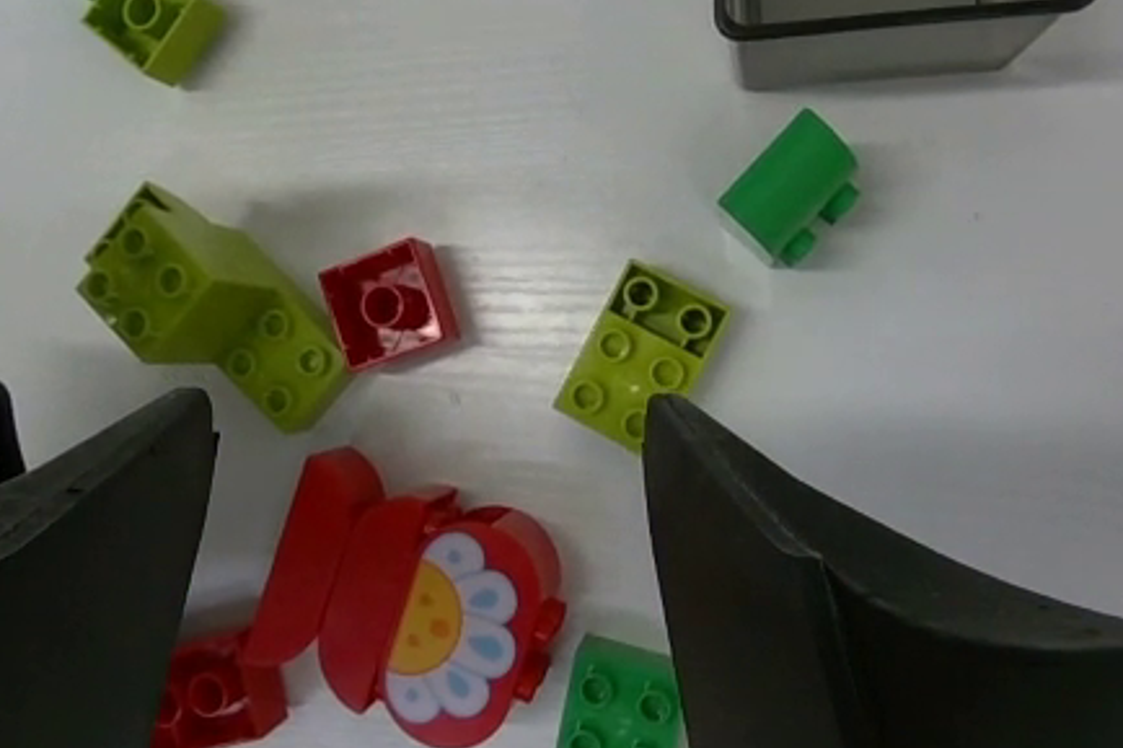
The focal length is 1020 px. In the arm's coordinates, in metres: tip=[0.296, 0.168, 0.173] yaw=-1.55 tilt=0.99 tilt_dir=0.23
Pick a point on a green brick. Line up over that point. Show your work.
Green brick: at (622, 723)
Going straight down, the gripper lands at: (596, 399)
Offset right in the image ≈ 0.005 m
Offset up in the image ≈ -0.087 m
Image right, in the arm's axes = (cos(yaw), sin(yaw)) = (cos(-1.55), sin(-1.55)) = (0.021, -1.000)
Image up, in the arm's axes = (-sin(yaw), cos(yaw)) = (1.000, 0.021)
Move = offset right × image right + offset up × image up = 0.005 × (0.021, -1.000) + (-0.087) × (1.000, 0.021) = (-0.087, -0.007) m
Target = tip + move = (0.296, 0.168) + (-0.087, -0.007) = (0.209, 0.161) m
Length of the move = √((-0.087)² + (-0.007)²) = 0.087 m
Lined up before moving (within 0.02 m)? 0.087 ≥ 0.02, so no
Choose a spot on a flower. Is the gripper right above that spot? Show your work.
Flower: at (454, 645)
Going straight down, the gripper lands at: (596, 399)
Offset right in the image ≈ -0.037 m
Offset up in the image ≈ -0.066 m
Image right, in the arm's axes = (cos(yaw), sin(yaw)) = (cos(-1.55), sin(-1.55)) = (0.021, -1.000)
Image up, in the arm's axes = (-sin(yaw), cos(yaw)) = (1.000, 0.021)
Move = offset right × image right + offset up × image up = -0.037 × (0.021, -1.000) + (-0.066) × (1.000, 0.021) = (-0.067, 0.036) m
Target = tip + move = (0.296, 0.168) + (-0.067, 0.036) = (0.229, 0.204) m
Length of the move = √((-0.067)² + 0.036²) = 0.076 m
Lined up (within 0.02 m)? 0.076 ≥ 0.02, so no
